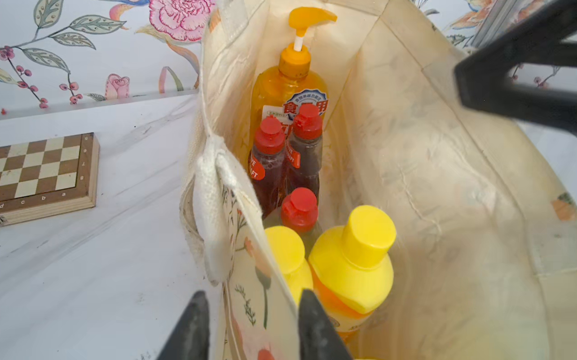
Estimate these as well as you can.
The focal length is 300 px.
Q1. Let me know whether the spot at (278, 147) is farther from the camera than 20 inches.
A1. No.

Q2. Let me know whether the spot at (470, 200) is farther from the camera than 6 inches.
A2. Yes.

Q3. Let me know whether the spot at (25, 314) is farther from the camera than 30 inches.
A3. No.

